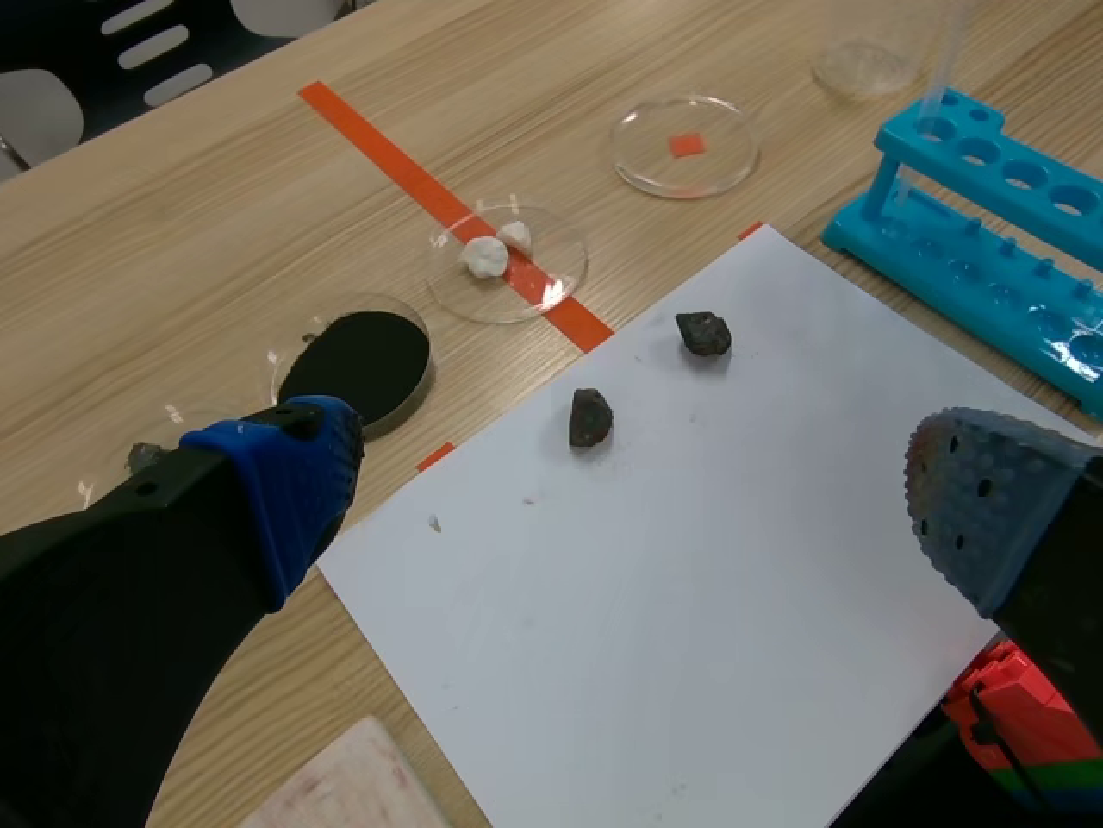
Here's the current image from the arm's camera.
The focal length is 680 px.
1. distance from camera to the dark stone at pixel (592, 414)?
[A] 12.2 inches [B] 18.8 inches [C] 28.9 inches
A
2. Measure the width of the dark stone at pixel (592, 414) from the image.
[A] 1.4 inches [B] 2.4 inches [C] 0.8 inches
C
